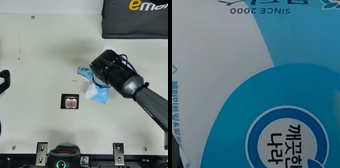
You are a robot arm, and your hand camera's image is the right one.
> distance camera point (191, 136)
~8.2 cm
> Point (228, 108): less than 3 cm from camera? (yes/no)
no
> Estimate depth: point (227, 167).
~8.1 cm
> How far away does point (191, 102) sit from the point where this was shot?
~8.1 cm
> Does the gap between the lens and point (233, 153) exceed 4 cm? (yes/no)
yes
> Please report the distance between the lens and point (183, 104).
~8.2 cm
